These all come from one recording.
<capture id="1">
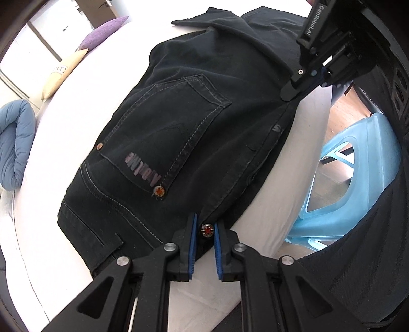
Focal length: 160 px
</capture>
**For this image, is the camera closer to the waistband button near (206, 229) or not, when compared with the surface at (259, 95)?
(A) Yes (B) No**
(A)

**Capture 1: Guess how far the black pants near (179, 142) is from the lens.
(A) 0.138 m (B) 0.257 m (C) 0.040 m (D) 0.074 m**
(A)

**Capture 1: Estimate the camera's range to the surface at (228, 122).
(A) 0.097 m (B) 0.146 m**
(B)

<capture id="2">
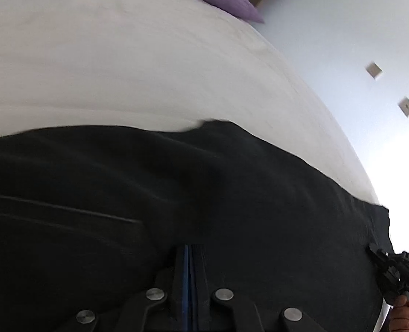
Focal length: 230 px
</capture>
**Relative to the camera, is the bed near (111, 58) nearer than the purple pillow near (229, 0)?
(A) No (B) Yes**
(B)

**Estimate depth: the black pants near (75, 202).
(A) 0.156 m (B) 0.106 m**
(B)

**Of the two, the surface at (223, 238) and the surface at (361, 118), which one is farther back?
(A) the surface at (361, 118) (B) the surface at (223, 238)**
(A)

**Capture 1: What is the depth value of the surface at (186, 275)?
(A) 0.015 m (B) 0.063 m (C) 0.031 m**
(B)

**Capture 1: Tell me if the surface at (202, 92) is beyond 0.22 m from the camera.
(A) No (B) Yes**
(A)

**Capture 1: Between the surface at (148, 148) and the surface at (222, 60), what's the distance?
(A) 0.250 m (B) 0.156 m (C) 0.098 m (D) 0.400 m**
(B)

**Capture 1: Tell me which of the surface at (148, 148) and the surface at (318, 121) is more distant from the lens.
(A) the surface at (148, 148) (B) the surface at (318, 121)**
(B)

